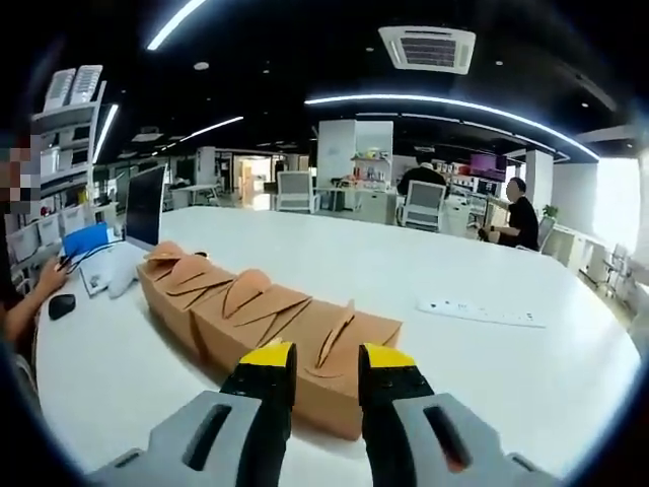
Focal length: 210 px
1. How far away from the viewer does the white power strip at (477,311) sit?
Estimated at 31.3 centimetres.
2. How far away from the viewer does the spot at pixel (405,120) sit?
Estimated at 457.6 centimetres.
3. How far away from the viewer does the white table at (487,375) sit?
Estimated at 17.8 centimetres.
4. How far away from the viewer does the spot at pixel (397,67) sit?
Estimated at 187.9 centimetres.
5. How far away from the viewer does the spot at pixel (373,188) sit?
Estimated at 342.8 centimetres.
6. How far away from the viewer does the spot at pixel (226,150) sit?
Estimated at 466.2 centimetres.
